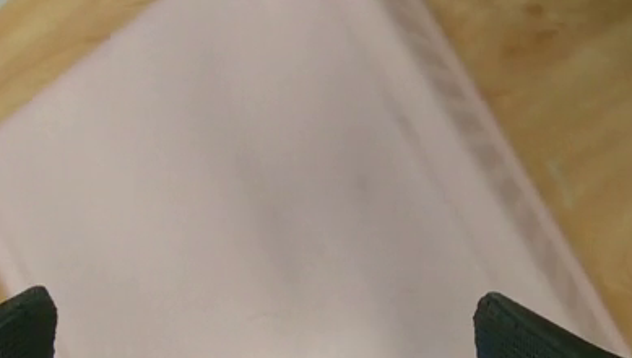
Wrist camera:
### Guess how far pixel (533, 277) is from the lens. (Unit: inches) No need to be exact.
9in

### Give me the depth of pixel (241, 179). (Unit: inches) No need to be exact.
10in

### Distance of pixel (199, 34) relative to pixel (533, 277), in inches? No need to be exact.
6in

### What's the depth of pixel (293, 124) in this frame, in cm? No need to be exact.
25cm

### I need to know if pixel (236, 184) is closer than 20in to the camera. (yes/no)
Yes

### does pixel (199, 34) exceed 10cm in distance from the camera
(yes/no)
Yes

